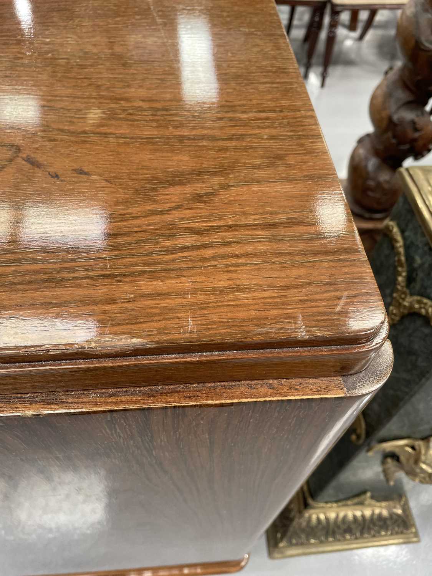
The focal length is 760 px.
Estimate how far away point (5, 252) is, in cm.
109.3
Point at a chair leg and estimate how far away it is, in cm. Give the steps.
Pixel: (330, 41)
Endpoints: (322, 87), (334, 6)
Apparent size = √((334 - 322)² + (87 - 6)²) = 82 px
Real size ≈ 32.4 cm
Depth = focal length × real size / apparent size = 760 × 32.4 / 82 = 300.3 cm
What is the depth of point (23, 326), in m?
1.058
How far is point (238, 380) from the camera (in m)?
1.116
